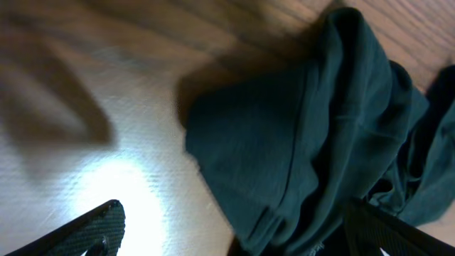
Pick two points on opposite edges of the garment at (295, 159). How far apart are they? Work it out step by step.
Actual size ≈ 16.1 cm
Opposite edges: (221, 208), (412, 85)
Apparent size = sqrt((412 - 221)^2 + (208 - 85)^2) = 227 px
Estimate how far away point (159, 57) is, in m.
0.113
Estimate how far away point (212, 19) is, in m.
0.119
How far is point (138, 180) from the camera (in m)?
0.128
